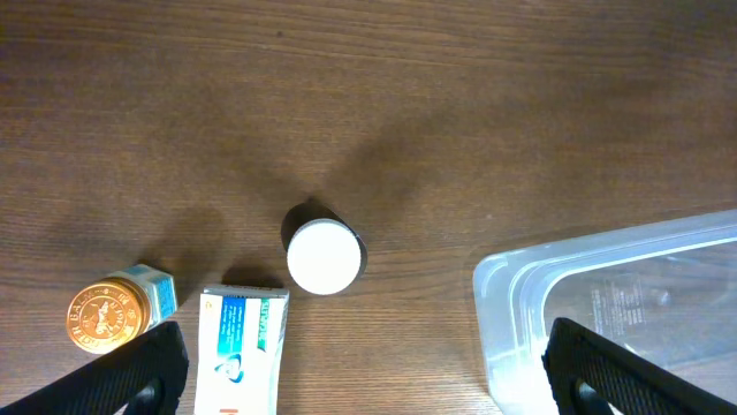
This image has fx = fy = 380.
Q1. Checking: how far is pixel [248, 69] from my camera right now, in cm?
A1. 25.6 cm

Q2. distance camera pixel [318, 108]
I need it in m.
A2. 0.261 m

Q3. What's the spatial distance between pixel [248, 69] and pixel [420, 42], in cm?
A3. 12.4 cm

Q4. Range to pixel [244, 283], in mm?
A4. 255 mm

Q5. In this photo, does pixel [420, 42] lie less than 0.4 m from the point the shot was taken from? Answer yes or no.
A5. yes

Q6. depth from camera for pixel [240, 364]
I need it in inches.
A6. 8.7 in

